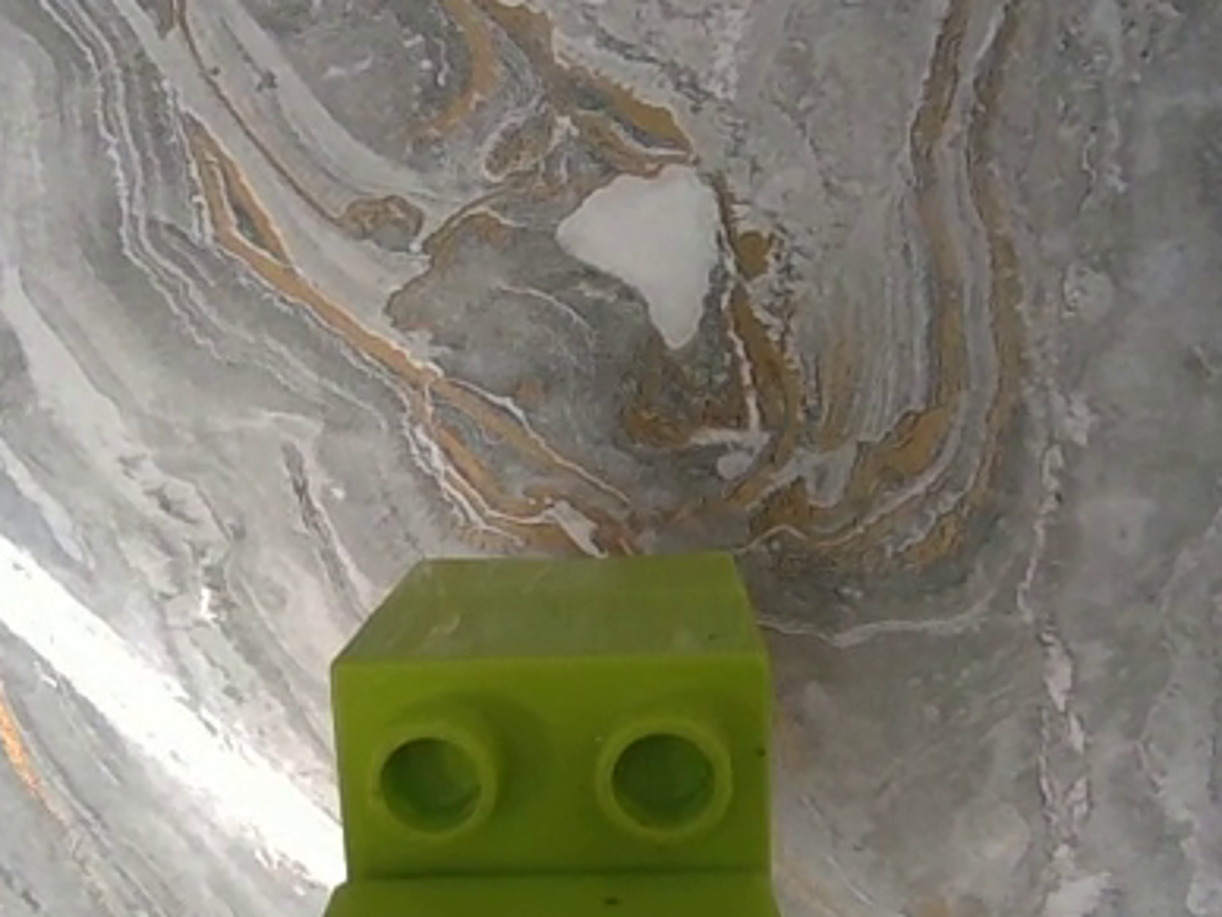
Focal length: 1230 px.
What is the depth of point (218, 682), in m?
0.171
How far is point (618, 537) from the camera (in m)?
0.162
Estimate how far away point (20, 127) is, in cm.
15.6
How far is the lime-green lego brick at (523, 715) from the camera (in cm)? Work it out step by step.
Real size ≈ 3.1 cm
Endpoints: (336, 719), (767, 711)
Size in pixels = √((767 - 336)² + (719 - 711)²) = 431 px
Distance from the camera = focal length · real size / size in pixels = 1230 · 3.1 / 431 = 8.8 cm
